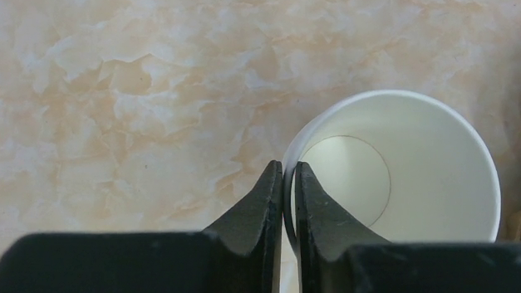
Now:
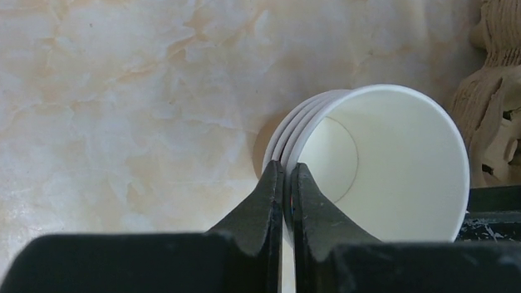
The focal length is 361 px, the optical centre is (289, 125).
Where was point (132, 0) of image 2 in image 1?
[184, 140]
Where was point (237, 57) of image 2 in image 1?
hidden
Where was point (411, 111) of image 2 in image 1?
moved
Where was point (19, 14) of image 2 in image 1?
[84, 161]
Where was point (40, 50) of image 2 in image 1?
[100, 192]
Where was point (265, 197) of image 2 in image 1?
on the gripper
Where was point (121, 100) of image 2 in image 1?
hidden
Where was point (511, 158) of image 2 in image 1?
out of view
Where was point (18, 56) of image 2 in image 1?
[81, 200]
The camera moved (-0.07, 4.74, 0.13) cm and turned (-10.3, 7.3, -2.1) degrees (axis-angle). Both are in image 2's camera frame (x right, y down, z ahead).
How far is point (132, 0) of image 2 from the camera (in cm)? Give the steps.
Match in image 1: (184, 140)
Lens distortion: small
Without the rotation = (184, 140) rotated by (10.3, -7.3, 2.1) degrees = (131, 69)
Shift in y = 69 − 0 = 69 px
Pixels from centre = 69 − 125 = -56 px
Depth = (focal length × move down − pixels from centre × move ahead) / shift = (361 × 4.74 − (-56) × 0.13) / 69 = (1711.14 − (-7.28)) / 69 = 1718.42 / 69 = 24.9 cm
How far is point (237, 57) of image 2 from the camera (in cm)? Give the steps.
Match in image 1: hidden, so can't triangulate
Depth by eye ≈ 26.5 cm
